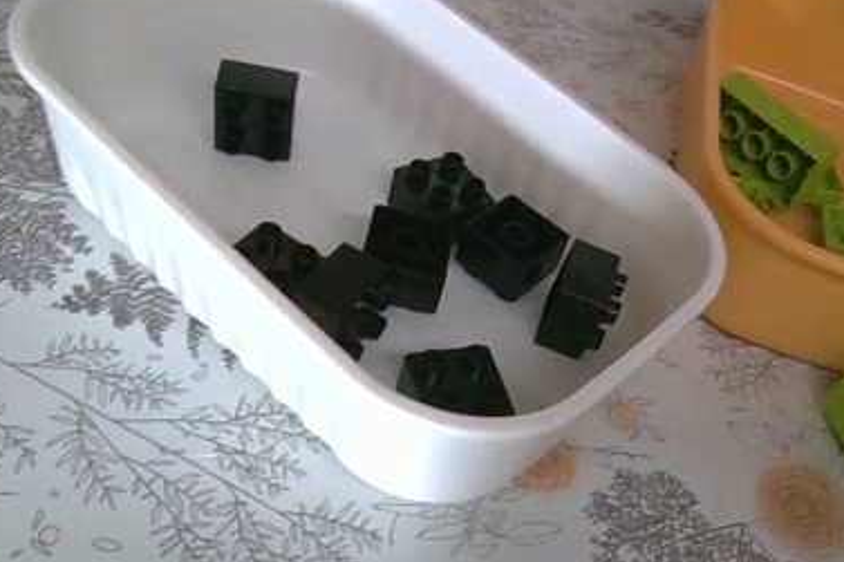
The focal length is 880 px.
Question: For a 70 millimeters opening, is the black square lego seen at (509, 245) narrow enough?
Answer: yes

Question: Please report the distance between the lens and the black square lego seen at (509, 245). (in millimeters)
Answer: 343 millimeters

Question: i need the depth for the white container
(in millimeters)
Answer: 336 millimeters

